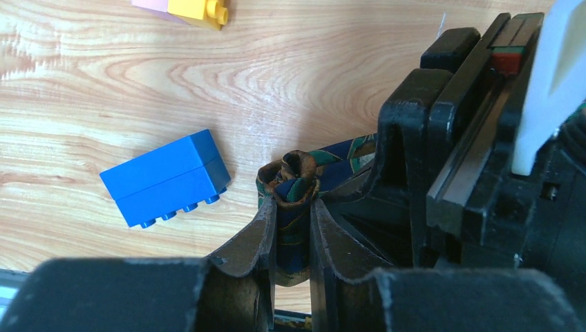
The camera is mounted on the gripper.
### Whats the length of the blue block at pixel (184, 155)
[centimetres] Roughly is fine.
around 7 cm

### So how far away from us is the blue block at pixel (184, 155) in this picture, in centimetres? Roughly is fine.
The depth is 17 cm.

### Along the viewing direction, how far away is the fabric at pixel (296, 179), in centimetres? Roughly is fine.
I'd say 14 cm.

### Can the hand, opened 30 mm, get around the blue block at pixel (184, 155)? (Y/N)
Y

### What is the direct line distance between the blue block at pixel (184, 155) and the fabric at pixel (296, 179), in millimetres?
I get 77 mm.

